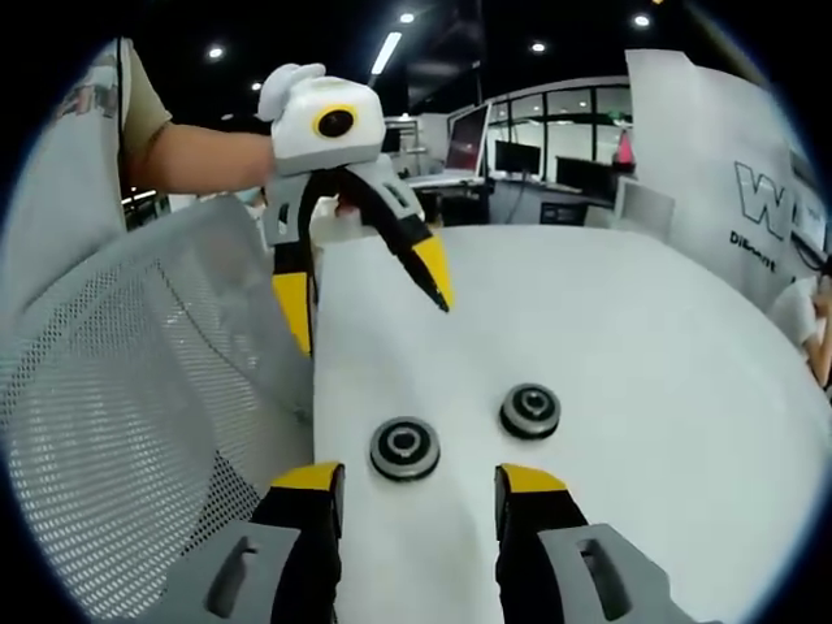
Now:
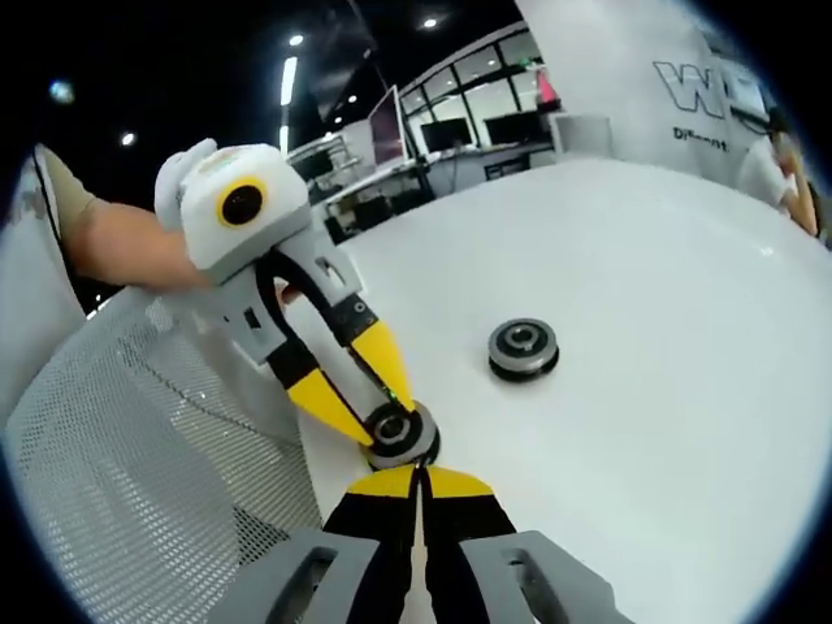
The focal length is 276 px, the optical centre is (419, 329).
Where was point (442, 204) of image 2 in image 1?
[494, 230]
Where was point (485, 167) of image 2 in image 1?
[543, 202]
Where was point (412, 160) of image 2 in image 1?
[482, 178]
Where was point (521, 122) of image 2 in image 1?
[591, 172]
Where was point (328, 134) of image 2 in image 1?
[404, 115]
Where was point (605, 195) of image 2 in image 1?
[646, 282]
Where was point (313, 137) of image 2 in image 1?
[391, 113]
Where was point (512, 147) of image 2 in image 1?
[575, 193]
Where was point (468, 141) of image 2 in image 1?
[535, 171]
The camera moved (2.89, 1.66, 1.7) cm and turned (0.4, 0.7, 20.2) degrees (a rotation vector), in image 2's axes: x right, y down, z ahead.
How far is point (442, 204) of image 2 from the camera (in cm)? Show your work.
In image 1: (494, 230)
Lens distortion: too large to triangulate
Estimated depth: about 58.2 cm
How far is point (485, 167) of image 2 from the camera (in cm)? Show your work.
In image 1: (543, 202)
Lens distortion: too large to triangulate
Estimated depth: about 176.2 cm
